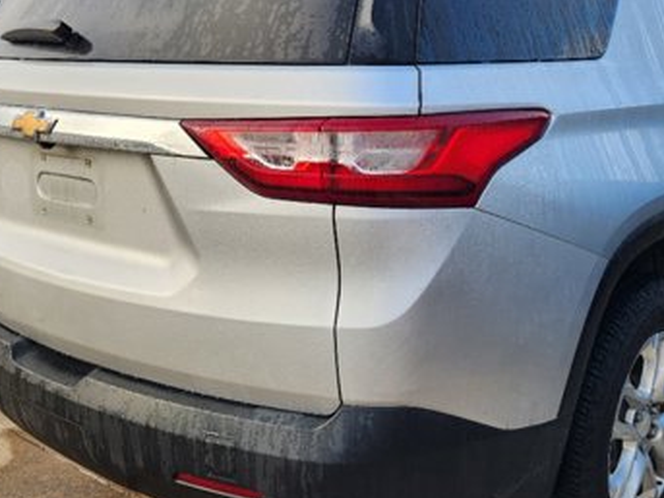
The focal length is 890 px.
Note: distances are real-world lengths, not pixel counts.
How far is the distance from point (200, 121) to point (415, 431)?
737 mm

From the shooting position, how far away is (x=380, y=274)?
1.66 m

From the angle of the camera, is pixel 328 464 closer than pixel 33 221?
Yes

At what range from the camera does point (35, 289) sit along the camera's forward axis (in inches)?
86.0

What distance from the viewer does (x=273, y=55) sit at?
1.76 m

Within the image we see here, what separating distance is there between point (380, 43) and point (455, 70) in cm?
17

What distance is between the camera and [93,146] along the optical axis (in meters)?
1.96

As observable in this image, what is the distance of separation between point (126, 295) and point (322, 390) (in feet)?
1.66

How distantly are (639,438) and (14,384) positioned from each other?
161cm

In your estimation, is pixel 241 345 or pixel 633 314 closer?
pixel 241 345

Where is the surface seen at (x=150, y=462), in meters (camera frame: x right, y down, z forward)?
(-0.37, 0.44, 1.91)

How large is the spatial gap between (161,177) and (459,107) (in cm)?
62

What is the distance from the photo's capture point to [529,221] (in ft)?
5.93

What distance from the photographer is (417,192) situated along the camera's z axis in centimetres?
166

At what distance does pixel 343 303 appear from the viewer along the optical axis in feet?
5.48

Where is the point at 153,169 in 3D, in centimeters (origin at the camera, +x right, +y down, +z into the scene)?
(-36, -16, 187)

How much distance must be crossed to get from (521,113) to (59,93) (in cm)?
103

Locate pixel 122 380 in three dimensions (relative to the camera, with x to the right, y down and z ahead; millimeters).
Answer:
(-453, 288, 2009)

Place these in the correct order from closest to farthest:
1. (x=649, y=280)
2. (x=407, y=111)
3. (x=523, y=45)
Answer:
(x=407, y=111) < (x=523, y=45) < (x=649, y=280)

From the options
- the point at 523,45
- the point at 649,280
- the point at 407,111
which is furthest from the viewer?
the point at 649,280

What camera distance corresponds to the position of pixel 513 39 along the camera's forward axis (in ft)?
6.36

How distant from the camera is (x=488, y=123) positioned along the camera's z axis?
176cm
